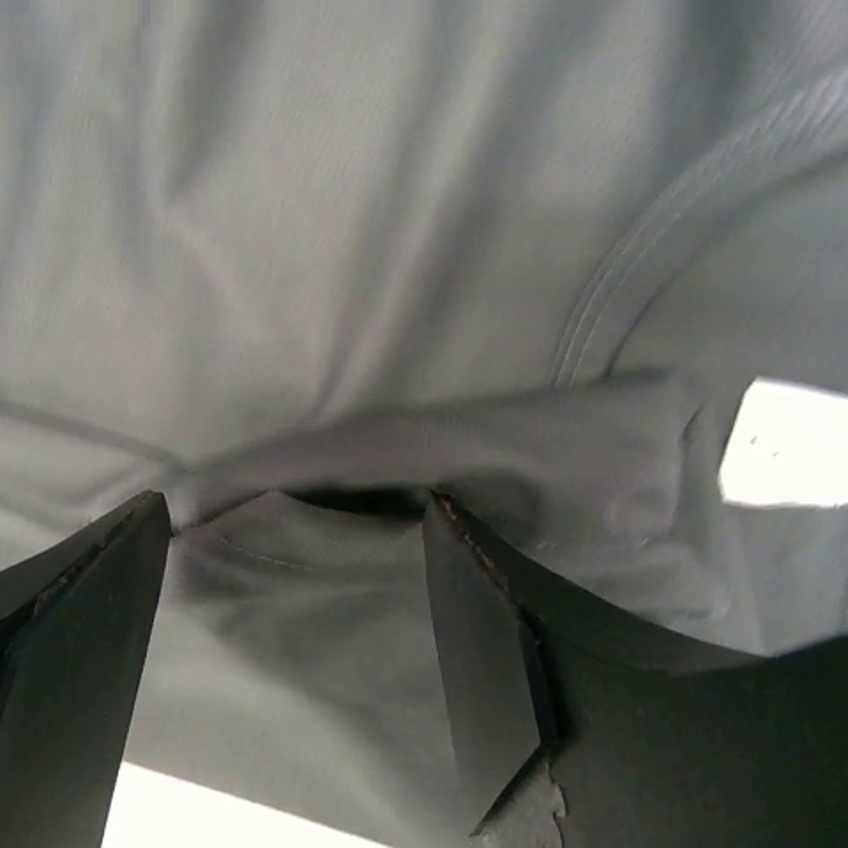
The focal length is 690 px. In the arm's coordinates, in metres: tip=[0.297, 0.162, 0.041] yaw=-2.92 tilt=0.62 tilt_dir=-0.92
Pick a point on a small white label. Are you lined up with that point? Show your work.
Small white label: at (804, 446)
Spot straight below the gripper: (331, 464)
Error right in the image ≈ 0.102 m
Error up in the image ≈ 0.017 m
Image right, in the arm's axes = (cos(yaw), sin(yaw)) = (cos(-2.92), sin(-2.92)) = (-0.976, -0.220)
Image up, in the arm's axes = (-sin(yaw), cos(yaw)) = (0.220, -0.976)
Move = error right × image right + error up × image up = 0.102 × (-0.976, -0.220) + 0.017 × (0.220, -0.976) = (-0.096, -0.039) m
New position = tip + move = (0.297, 0.162) + (-0.096, -0.039) = (0.201, 0.123) m
Distance to move = √((-0.096)² + (-0.039)²) = 0.104 m
Lined up (within 0.02 m)? 0.104 ≥ 0.02, so no
